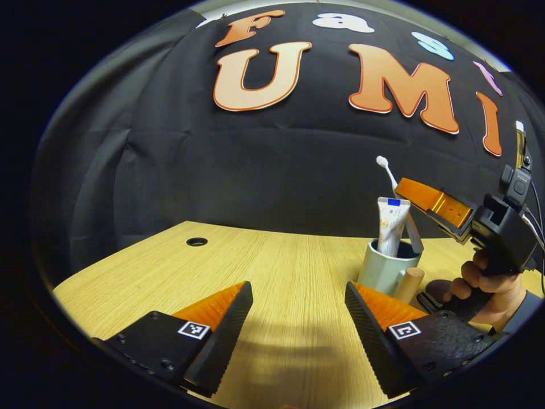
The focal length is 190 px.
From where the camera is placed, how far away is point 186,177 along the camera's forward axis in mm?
585

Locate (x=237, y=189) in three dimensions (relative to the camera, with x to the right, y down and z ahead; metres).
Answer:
(-0.109, -0.053, 0.554)

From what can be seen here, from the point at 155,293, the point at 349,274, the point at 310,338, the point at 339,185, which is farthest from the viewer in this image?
the point at 339,185

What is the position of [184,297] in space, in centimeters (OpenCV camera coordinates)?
(-15.7, 17.5, 24.6)

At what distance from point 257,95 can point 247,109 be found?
0.060m

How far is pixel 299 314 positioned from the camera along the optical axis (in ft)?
0.729

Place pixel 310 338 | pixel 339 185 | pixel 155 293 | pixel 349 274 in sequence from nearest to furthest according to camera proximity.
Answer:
pixel 310 338 < pixel 155 293 < pixel 349 274 < pixel 339 185

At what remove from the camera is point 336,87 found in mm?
379

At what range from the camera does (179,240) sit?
0.483 metres

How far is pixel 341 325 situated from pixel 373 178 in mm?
419

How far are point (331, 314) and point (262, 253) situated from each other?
24.8cm

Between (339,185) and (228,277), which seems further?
(339,185)

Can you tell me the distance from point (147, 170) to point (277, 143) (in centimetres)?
45.7

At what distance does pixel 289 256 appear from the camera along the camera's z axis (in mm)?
417

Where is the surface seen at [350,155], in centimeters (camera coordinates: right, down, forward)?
(20.6, -15.0, 43.9)

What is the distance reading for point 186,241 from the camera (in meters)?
0.467

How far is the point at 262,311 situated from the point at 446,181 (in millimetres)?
639

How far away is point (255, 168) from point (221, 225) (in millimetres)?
255

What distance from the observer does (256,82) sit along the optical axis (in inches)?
16.95

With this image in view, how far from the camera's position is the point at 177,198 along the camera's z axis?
60.6 cm

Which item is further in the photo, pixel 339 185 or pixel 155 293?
pixel 339 185

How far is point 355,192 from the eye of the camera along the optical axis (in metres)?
0.467

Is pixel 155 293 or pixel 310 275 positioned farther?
pixel 310 275
